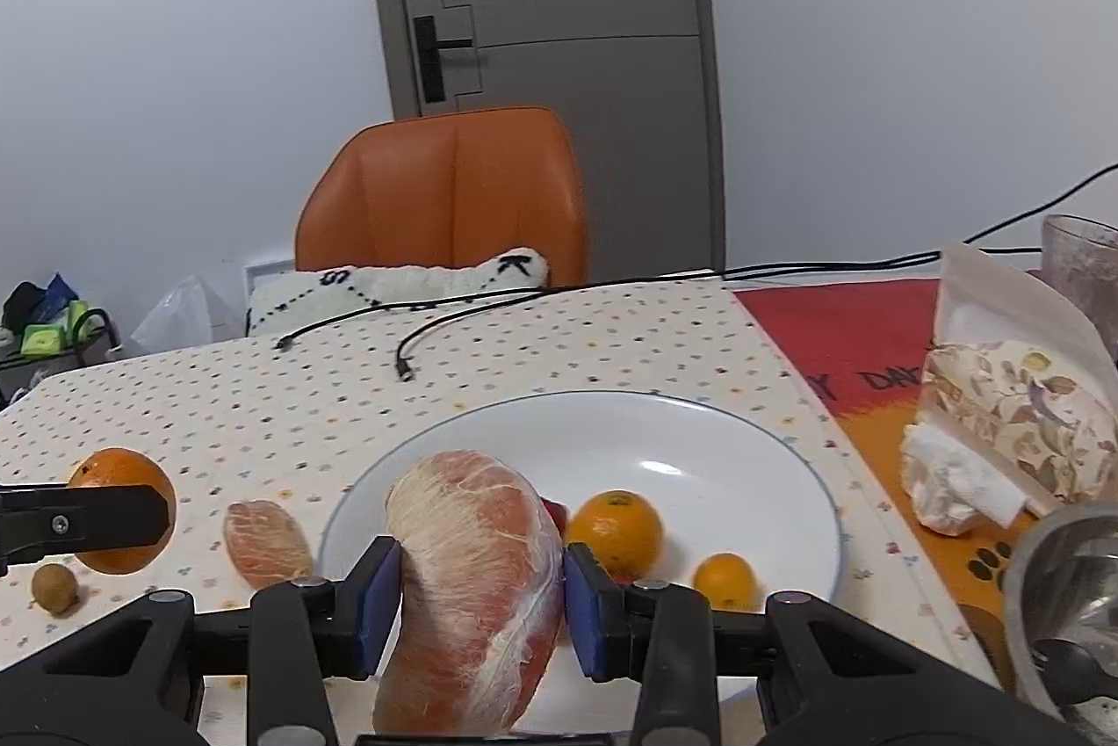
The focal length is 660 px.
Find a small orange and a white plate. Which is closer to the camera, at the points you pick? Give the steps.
Small orange: pixel (615, 524), depth: about 24.8 cm
White plate: pixel (722, 484), depth: about 28.3 cm
Comparison: 24.8 < 28.3
Closer: small orange
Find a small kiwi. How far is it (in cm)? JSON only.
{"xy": [54, 583], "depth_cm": 27.6}
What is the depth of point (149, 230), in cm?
171.2
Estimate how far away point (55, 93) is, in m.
1.495
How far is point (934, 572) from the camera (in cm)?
22.5
